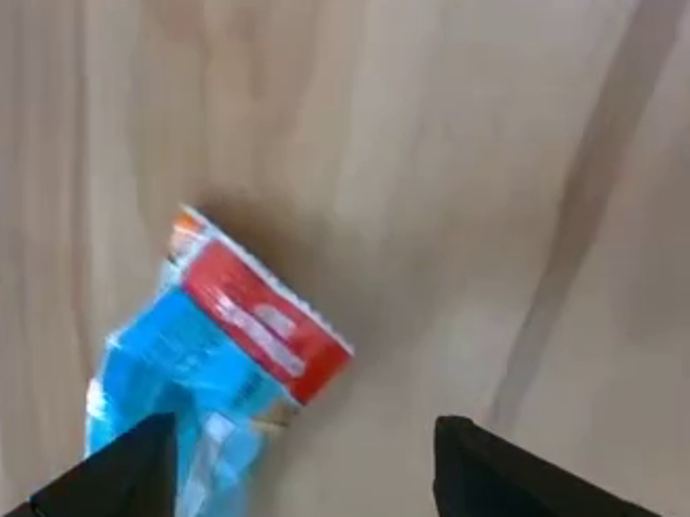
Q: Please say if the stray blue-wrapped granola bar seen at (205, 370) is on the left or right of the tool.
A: left
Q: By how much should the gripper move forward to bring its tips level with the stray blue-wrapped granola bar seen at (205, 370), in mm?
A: 10 millimetres
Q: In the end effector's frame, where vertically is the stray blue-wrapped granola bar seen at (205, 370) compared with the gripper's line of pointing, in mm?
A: up 9 millimetres
